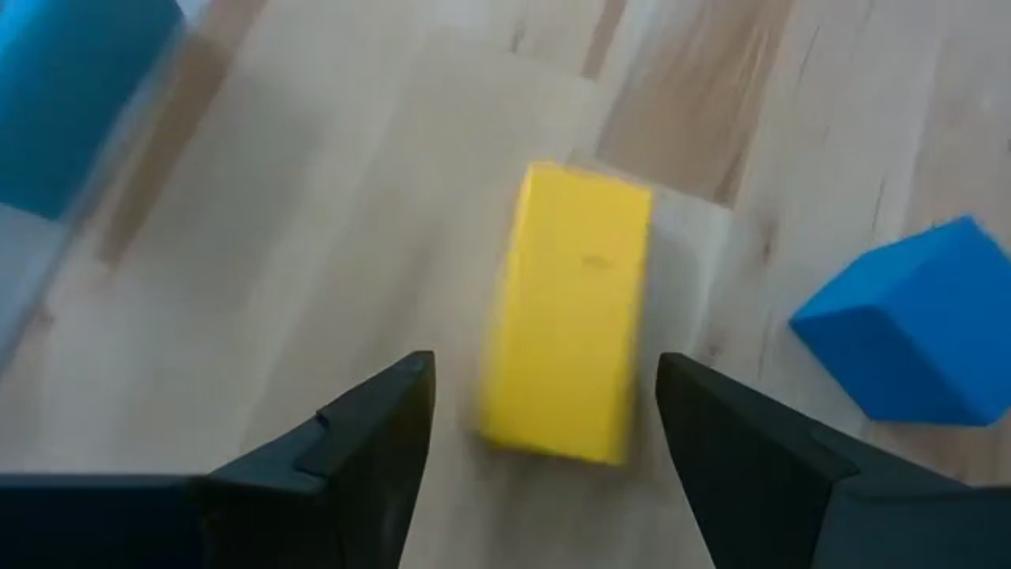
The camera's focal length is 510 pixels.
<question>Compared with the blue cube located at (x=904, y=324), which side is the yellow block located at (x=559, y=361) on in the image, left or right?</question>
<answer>left</answer>
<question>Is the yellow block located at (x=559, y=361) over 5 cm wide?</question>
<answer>no</answer>
